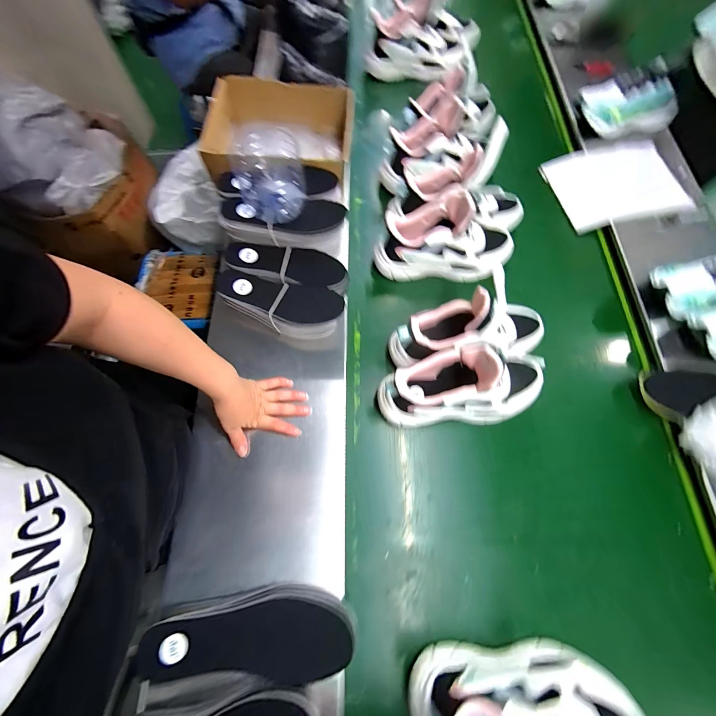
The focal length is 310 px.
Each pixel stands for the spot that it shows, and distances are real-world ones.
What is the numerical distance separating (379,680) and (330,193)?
2.385 ft

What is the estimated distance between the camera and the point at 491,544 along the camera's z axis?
1.530 feet

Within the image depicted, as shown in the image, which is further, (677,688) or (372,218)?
(372,218)

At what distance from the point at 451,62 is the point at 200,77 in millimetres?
879

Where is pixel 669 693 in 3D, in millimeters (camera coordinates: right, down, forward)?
(411, 443, 409)

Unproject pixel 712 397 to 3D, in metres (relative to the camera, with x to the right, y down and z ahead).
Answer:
(0.589, 0.065, 0.515)

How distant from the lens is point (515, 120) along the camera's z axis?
1.107 metres

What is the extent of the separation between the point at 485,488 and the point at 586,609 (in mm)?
205

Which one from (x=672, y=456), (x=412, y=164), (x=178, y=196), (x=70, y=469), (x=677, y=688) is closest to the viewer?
(x=70, y=469)

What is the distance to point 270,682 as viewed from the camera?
359 millimetres

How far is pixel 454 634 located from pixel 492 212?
703mm

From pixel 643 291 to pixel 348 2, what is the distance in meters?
1.107

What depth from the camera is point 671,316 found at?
1.870ft

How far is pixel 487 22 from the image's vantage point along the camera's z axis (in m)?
1.194

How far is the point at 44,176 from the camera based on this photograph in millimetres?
899

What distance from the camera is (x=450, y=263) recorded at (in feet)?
1.919

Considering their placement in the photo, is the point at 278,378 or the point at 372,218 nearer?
the point at 278,378

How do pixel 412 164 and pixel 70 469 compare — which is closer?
pixel 70 469

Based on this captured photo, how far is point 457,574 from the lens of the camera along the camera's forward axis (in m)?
0.451

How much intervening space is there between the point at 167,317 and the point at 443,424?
42.9cm

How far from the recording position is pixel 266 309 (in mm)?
499

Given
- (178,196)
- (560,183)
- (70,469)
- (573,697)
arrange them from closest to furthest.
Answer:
(70,469) → (573,697) → (560,183) → (178,196)

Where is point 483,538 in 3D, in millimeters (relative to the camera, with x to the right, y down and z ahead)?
(189, 273, 468)
